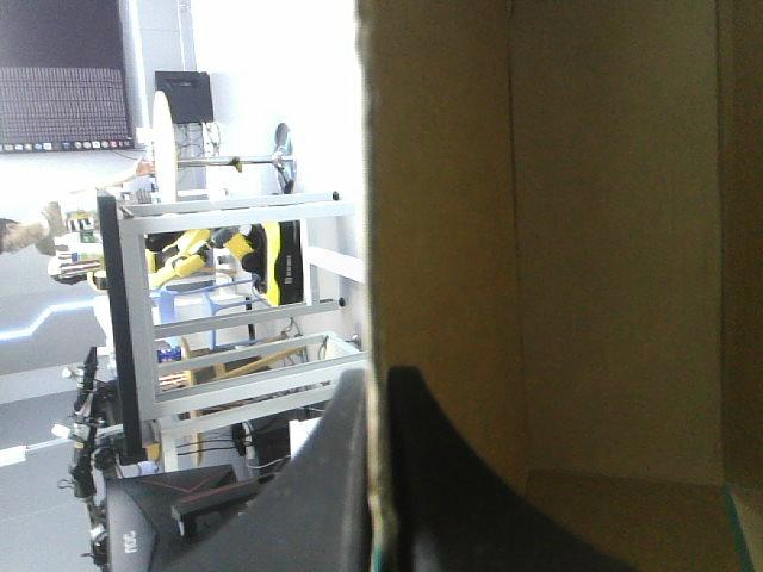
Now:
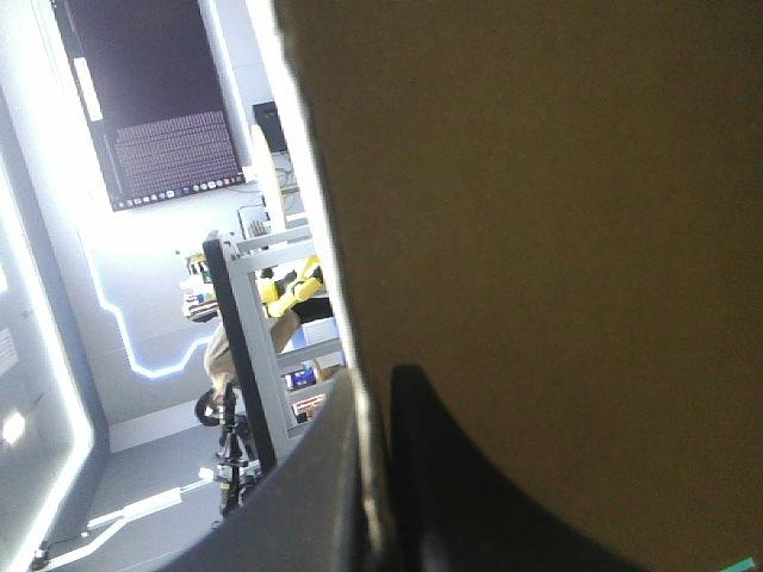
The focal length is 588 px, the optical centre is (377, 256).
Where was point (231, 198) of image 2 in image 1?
[116, 162]
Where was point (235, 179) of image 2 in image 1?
[123, 143]
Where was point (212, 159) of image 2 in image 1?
[102, 117]
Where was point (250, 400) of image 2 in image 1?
[124, 368]
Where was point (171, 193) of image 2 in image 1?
[48, 146]
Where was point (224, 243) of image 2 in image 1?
[118, 202]
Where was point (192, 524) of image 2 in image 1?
[19, 499]
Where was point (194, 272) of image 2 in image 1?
[73, 229]
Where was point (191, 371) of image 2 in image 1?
[39, 338]
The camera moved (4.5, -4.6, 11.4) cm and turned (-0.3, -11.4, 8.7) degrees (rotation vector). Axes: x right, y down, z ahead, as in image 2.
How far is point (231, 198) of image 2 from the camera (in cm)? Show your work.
Same point in image 1: (116, 162)
Lens distortion: small
With the camera's turn undone = (116, 162) rotated by (0.3, 11.4, -8.7) degrees = (235, 195)
Disparity in x = 235 - 231 = 4 px, too small to triangulate
Depth by eye ≈ 643.8 cm
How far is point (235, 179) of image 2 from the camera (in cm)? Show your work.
Same point in image 1: (123, 143)
Lens distortion: small
With the camera's turn undone = (123, 143) rotated by (0.3, 11.4, -8.7) degrees = (239, 176)
Disparity in x = 239 - 235 = 4 px, too small to triangulate
Depth by eye ≈ 640.8 cm
